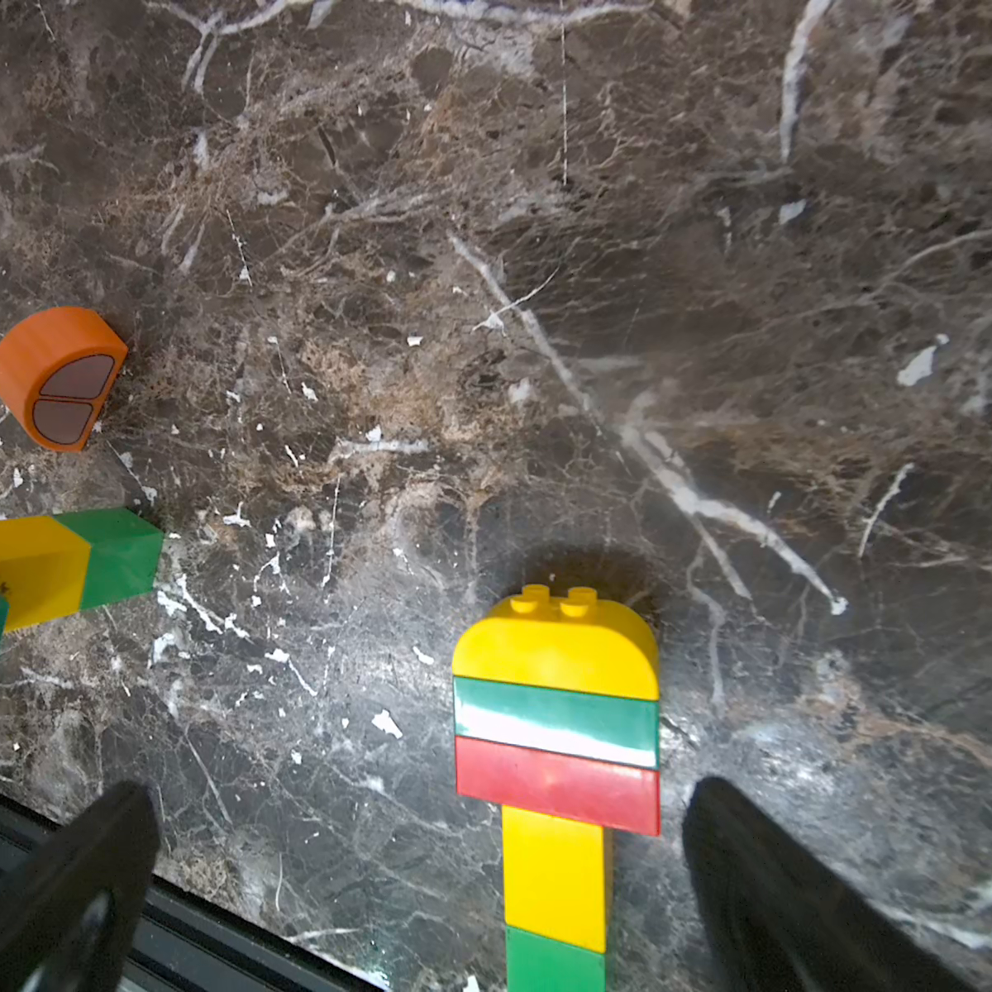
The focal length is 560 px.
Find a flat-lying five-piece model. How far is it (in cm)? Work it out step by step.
Position in the image: (557, 730)
Opposite edges: (457, 790), (659, 787)
Span in the image = sqrt((659 - 457)**2 + (790 - 787)**2) = 202 px
Real span ~ 6.4 cm
Depth = focal length * real span / span in the image = 560 * 6.4 / 202 = 17.7 cm
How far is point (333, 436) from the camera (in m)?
0.235
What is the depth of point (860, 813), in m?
0.168
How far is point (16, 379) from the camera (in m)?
0.259
